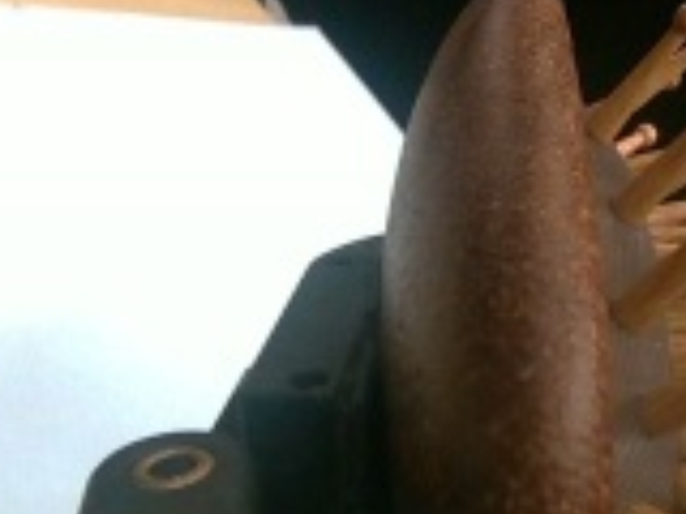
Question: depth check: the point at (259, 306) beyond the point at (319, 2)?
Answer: no

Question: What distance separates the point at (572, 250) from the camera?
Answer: The camera is 2.9 in from the point at (572, 250).

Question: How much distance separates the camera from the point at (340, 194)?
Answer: Roughly 18.3 in.

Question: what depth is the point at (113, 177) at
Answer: About 15.1 in from the camera.

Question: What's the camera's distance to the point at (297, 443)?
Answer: Roughly 3.1 in from the viewpoint.

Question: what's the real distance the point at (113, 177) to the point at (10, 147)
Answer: Approximately 1.5 in.

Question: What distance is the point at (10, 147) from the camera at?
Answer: It's roughly 14.2 in from the lens.

